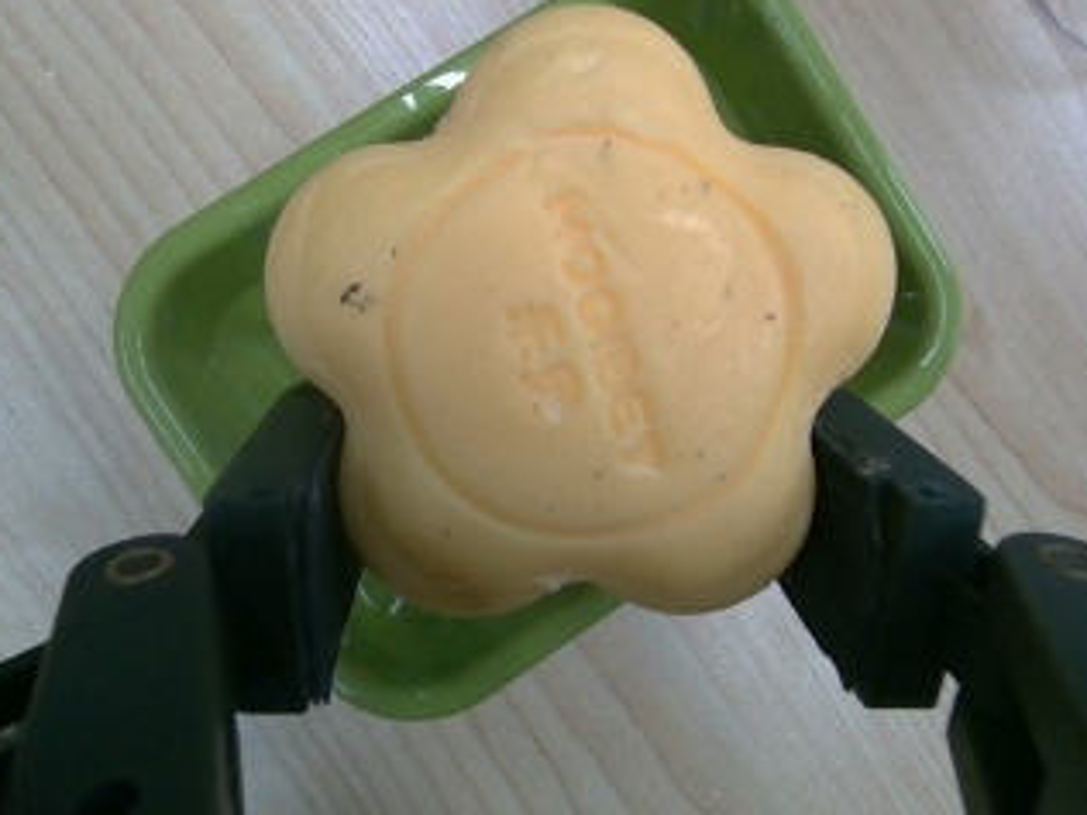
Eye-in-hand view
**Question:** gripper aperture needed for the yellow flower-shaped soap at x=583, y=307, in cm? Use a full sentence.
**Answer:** The real-world width of the yellow flower-shaped soap at x=583, y=307 is close to 6.1 centimetres.

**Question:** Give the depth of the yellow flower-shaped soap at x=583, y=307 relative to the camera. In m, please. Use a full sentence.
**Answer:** Along the camera's viewing axis, the yellow flower-shaped soap at x=583, y=307 is 0.066 metres out.

